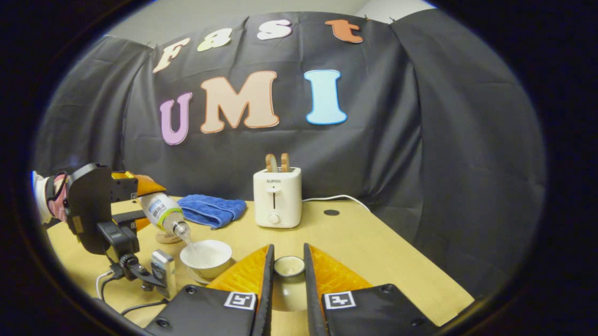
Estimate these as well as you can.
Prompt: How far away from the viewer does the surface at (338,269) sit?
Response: About 9.6 centimeters.

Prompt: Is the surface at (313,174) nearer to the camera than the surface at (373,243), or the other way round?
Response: The surface at (373,243).

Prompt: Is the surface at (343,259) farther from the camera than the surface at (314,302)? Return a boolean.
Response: True

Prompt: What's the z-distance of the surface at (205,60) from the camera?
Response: About 71.1 centimeters.

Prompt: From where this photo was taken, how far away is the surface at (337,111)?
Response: About 70.3 centimeters.

